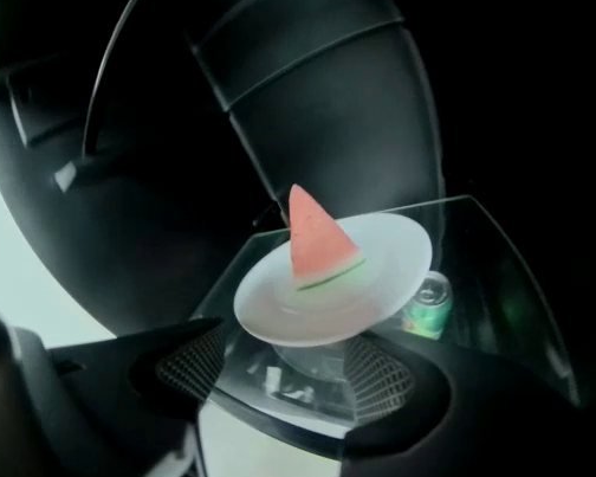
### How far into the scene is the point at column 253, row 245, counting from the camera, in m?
roughly 0.265 m

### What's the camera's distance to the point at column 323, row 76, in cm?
roughly 18.3 cm

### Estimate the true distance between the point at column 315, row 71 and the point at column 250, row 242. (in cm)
roughly 25.8 cm

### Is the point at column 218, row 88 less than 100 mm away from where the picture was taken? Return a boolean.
false

